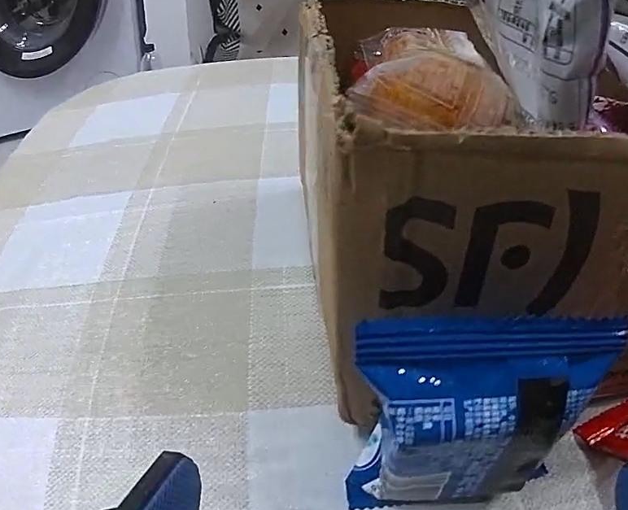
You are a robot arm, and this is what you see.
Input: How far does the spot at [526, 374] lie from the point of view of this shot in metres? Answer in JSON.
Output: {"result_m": 0.140}
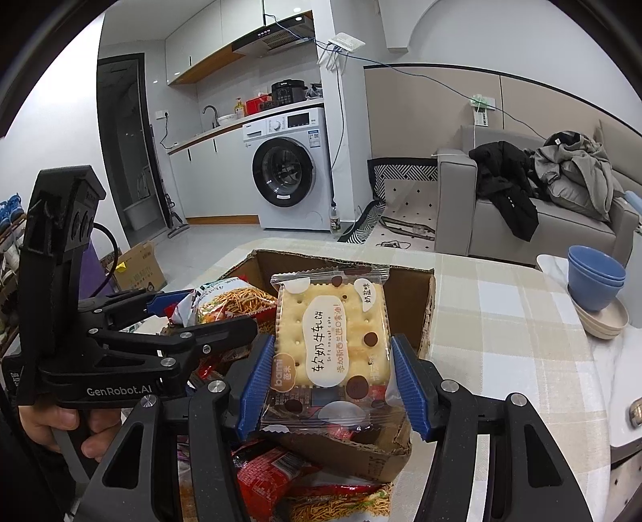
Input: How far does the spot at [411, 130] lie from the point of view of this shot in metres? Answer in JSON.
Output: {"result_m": 1.850}
